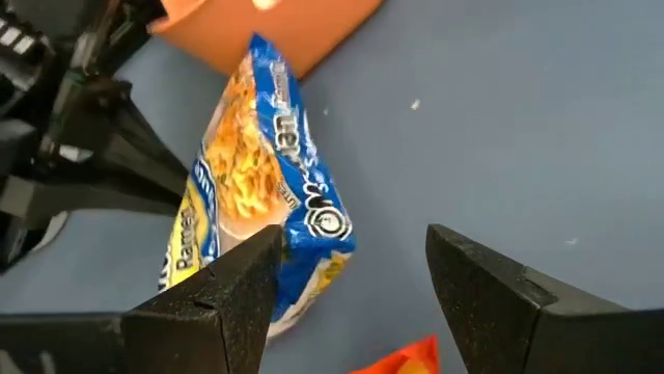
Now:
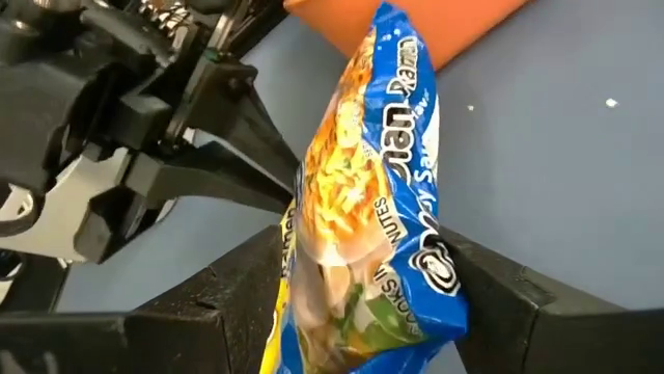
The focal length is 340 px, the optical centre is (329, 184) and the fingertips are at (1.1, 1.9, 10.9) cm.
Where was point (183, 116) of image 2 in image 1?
[54, 135]
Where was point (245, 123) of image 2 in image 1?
[121, 137]
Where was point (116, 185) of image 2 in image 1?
out of view
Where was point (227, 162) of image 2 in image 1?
[112, 174]
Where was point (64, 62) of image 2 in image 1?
out of view
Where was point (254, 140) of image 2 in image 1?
[134, 152]
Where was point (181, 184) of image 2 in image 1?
[63, 200]
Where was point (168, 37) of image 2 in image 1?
[23, 59]
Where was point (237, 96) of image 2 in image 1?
[111, 110]
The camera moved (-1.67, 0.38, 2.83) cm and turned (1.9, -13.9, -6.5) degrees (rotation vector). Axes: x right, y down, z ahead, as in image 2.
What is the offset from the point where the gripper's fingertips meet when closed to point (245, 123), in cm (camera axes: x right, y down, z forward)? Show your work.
In image 1: (121, 137)
Lens distortion: small, but the shift is too small to rely on once the turn is undone
Depth by eye ≈ 15.9 cm
Right of the camera = (x - centre x) × depth / focal length = (245 - 329) × 15.9 / 340 = -3.9 cm
Down from the camera = (y - centre y) × depth / focal length = (123 - 184) × 15.9 / 340 = -2.9 cm
Offset = (right, down, depth) - fingertips = (-3.9, -2.9, 15.9) - (1.1, 1.9, 10.9) = (-5.0, -4.8, 5.0) cm
Between the fingers? no
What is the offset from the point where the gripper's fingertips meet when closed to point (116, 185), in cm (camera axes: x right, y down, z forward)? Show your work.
In image 1: out of view, so can't triangulate
Depth by eye ≈ 16.1 cm
Right of the camera = (x - centre x) × depth / focal length = (116 - 329) × 16.1 / 340 = -10.1 cm
Down from the camera = (y - centre y) × depth / focal length = (185 - 184) × 16.1 / 340 = 0.0 cm
Offset = (right, down, depth) - fingertips = (-10.1, 0.0, 16.1) - (1.1, 1.9, 10.9) = (-11.2, -1.9, 5.2) cm
Between the fingers? no
